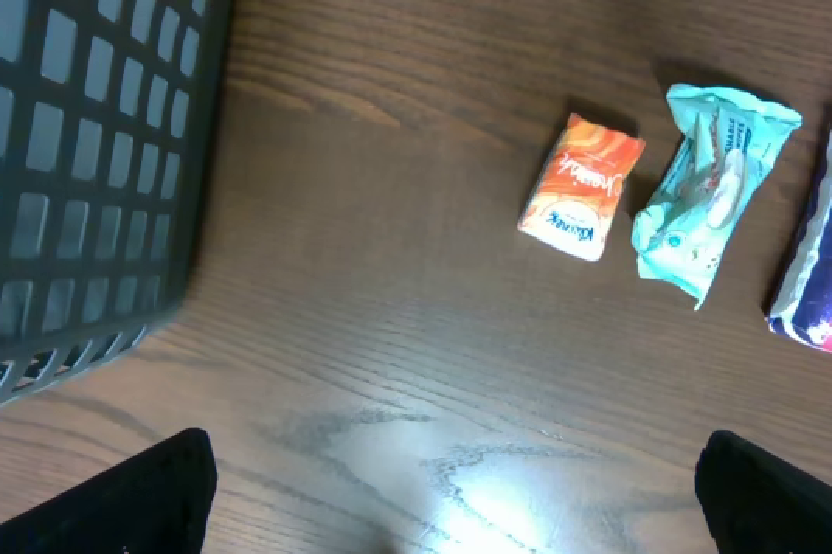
<question>For an arm entering from the left edge of the camera's view, which of the teal wrapper packet at (x=738, y=126) or the little orange packet at (x=572, y=204) is first in line?</question>
<answer>The little orange packet</answer>
<question>To place a cup beside the little orange packet at (x=572, y=204) on the side away from the teal wrapper packet at (x=738, y=126), should it go left or right of the little orange packet at (x=572, y=204) in the image?</question>
<answer>Left</answer>
